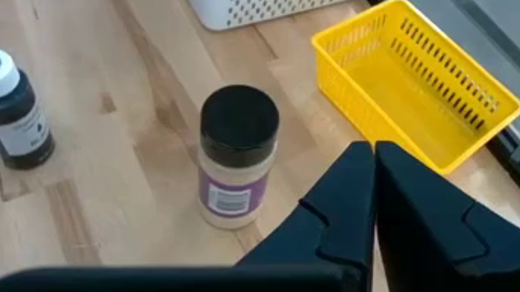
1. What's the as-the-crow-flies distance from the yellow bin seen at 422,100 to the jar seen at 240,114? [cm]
around 22.0 centimeters
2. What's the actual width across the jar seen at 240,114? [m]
around 0.043 meters
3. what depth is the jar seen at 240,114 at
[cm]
around 28.1 centimeters
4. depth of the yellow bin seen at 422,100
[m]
around 0.455 meters
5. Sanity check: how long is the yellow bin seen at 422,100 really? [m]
around 0.160 meters
